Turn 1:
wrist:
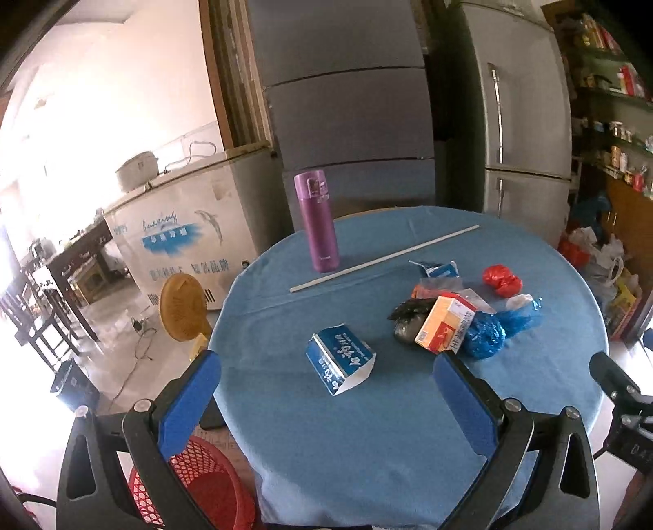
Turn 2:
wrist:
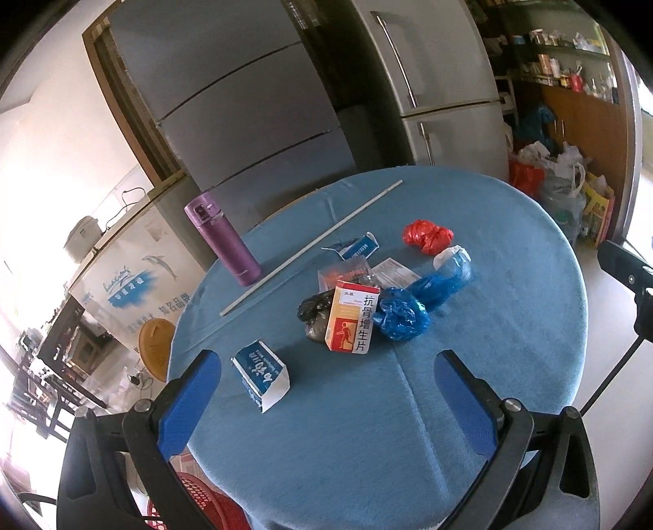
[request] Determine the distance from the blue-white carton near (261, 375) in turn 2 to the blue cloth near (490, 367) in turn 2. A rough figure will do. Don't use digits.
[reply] Thirty centimetres
